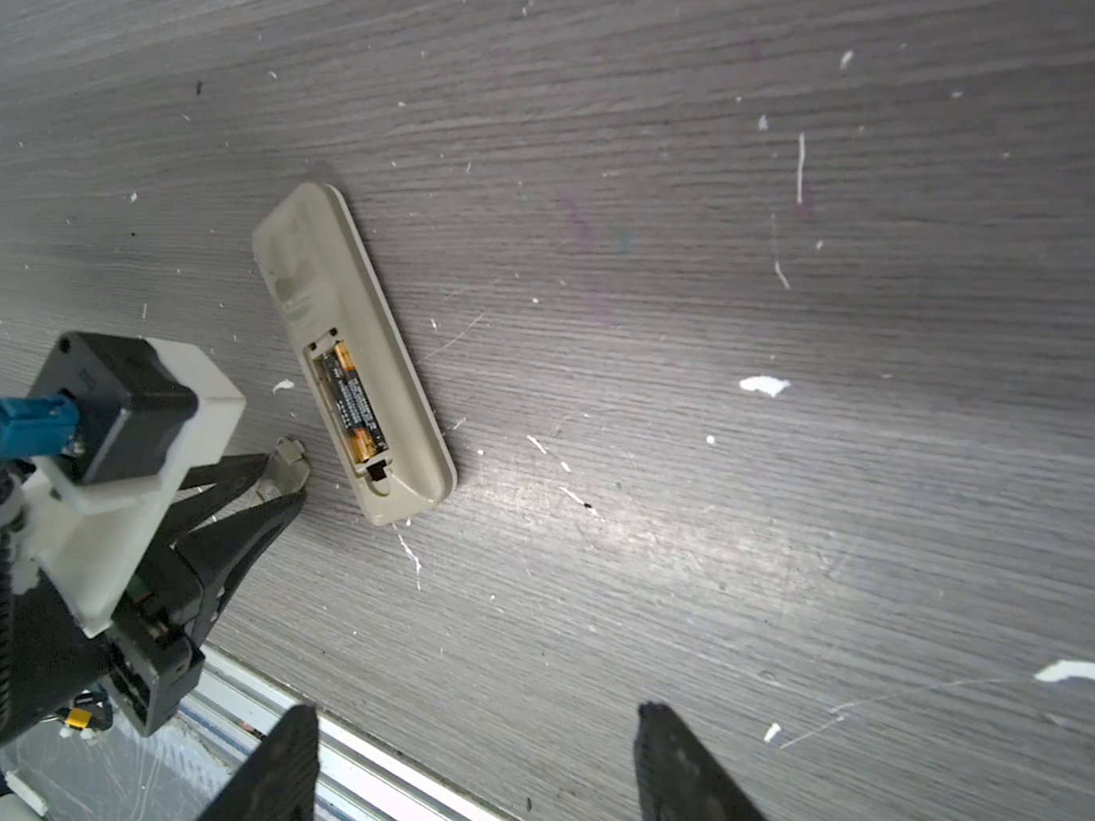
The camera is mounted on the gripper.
The breadth of the remote control @ <314, 275> is about 0.045 m.
The physical length of the remote control @ <314, 275> comes to roughly 0.130 m.
The table @ <825, 275> sits 0.150 m from the camera.
The remote control @ <314, 275> has a depth from the camera of 0.213 m.
